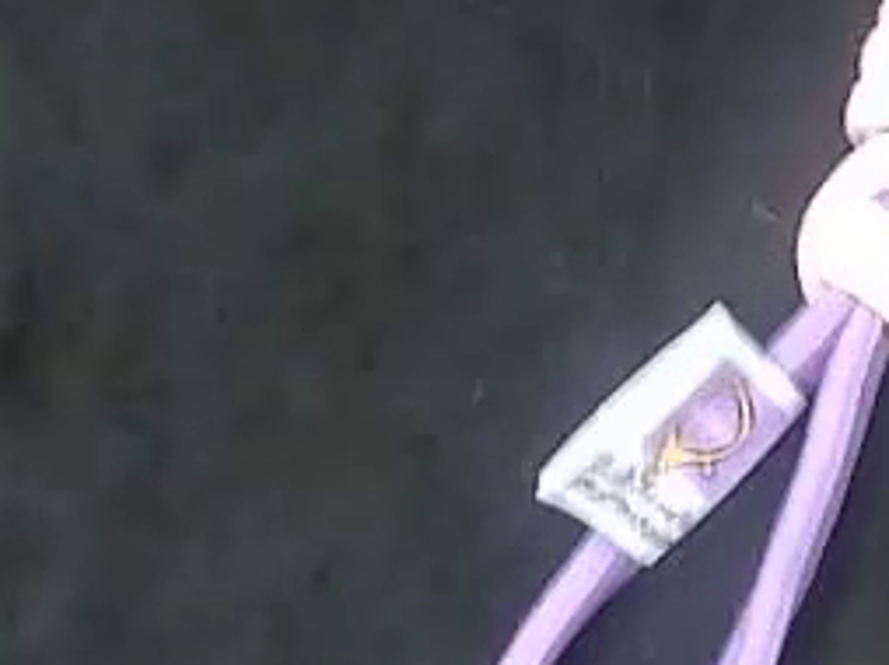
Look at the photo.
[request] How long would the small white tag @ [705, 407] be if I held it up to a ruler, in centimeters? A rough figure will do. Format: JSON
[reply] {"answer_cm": 3}
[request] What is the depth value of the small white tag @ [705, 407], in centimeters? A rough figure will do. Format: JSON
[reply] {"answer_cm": 20}
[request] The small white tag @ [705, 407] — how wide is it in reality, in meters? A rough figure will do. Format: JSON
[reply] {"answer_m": 0.02}
